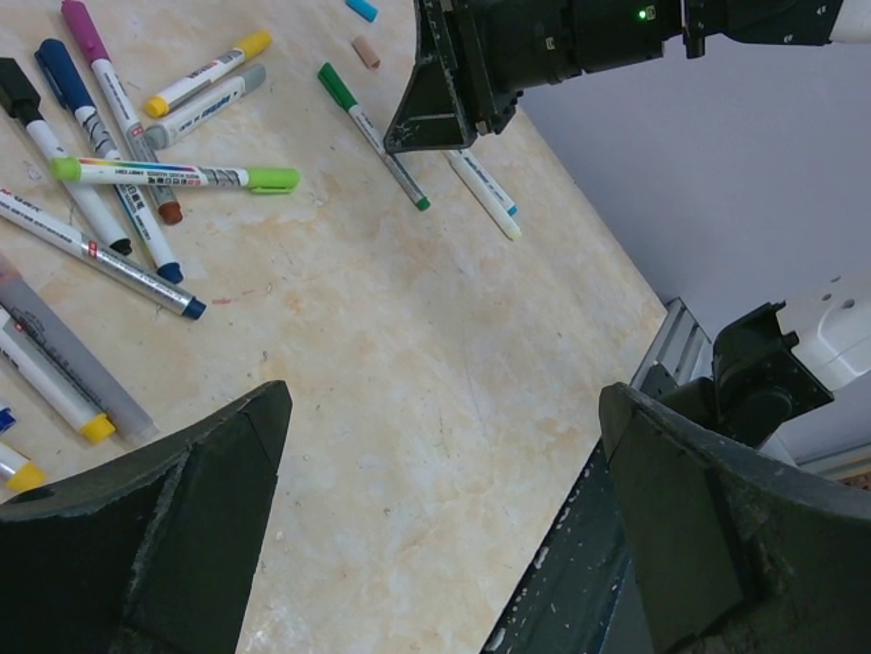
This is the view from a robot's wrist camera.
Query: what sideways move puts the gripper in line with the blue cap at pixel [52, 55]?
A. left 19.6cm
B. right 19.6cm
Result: A
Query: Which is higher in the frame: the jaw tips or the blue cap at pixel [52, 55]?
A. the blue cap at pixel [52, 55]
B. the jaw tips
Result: A
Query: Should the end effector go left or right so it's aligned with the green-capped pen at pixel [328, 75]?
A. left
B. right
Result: A
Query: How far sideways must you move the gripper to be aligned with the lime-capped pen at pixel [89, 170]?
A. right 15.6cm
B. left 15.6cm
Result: B
